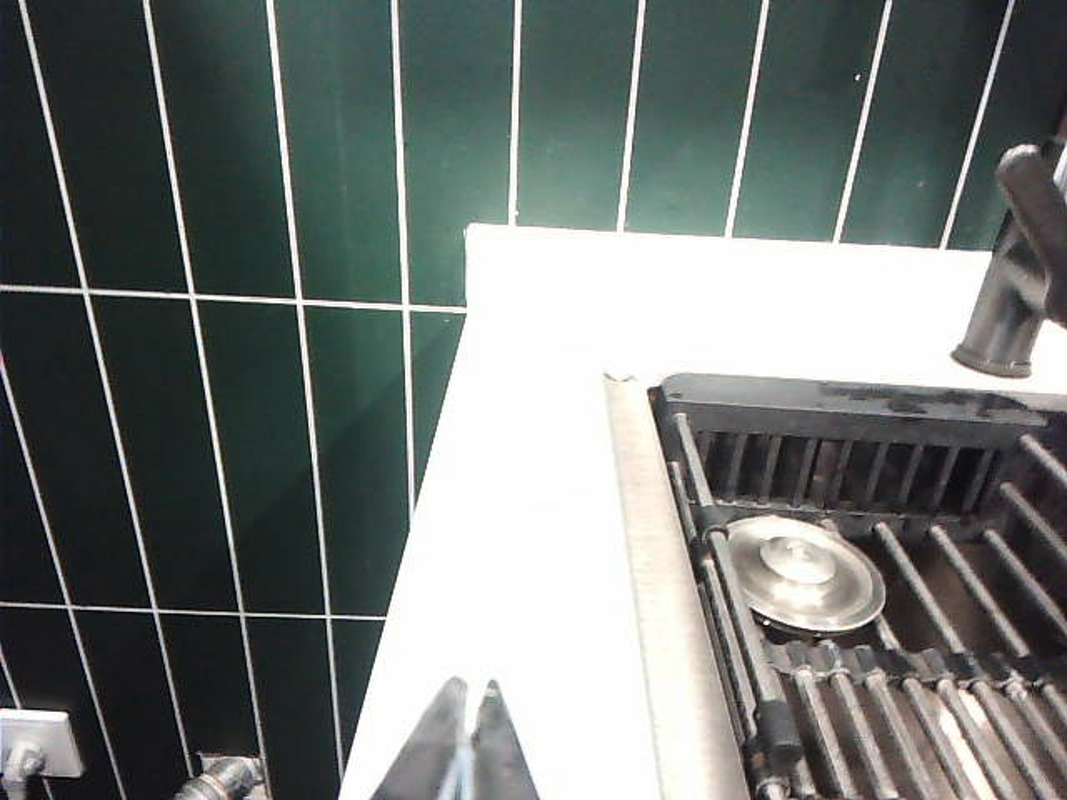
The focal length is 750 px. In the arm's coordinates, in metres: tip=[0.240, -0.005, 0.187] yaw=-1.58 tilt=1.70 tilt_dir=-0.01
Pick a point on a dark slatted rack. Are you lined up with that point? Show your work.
Dark slatted rack: at (947, 662)
Where the gripper would land if lowered straight down: below the image
Gap right in the image ≈ 0.199 m
Gap up in the image ≈ 0.208 m
Image right, in the arm's axes = (cos(yaw), sin(yaw)) = (cos(-1.58), sin(-1.58)) = (-0.009, -1.000)
Image up, in the arm's axes = (-sin(yaw), cos(yaw)) = (1.000, -0.009)
Move = gap right × image right + gap up × image up = 0.199 × (-0.009, -1.000) + 0.208 × (1.000, -0.009) = (0.206, -0.201) m
Target = tip + move = (0.240, -0.005) + (0.206, -0.201) = (0.446, -0.206) m
Length of the move = √(0.206² + (-0.201)²) = 0.288 m
Lined up (within 0.02 m)? 0.288 ≥ 0.02, so no
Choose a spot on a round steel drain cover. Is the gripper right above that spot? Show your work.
Round steel drain cover: at (806, 572)
Where the gripper would land if lowered straight down: below the image
Gap right in the image ≈ 0.143 m
Gap up in the image ≈ 0.246 m
Image right, in the arm's axes = (cos(yaw), sin(yaw)) = (cos(-1.58), sin(-1.58)) = (-0.009, -1.000)
Image up, in the arm's axes = (-sin(yaw), cos(yaw)) = (1.000, -0.009)
Move = gap right × image right + gap up × image up = 0.143 × (-0.009, -1.000) + 0.246 × (1.000, -0.009) = (0.245, -0.145) m
Target = tip + move = (0.240, -0.005) + (0.245, -0.145) = (0.485, -0.150) m
Length of the move = √(0.245² + (-0.145)²) = 0.285 m
Lined up (within 0.02 m)? 0.285 ≥ 0.02, so no
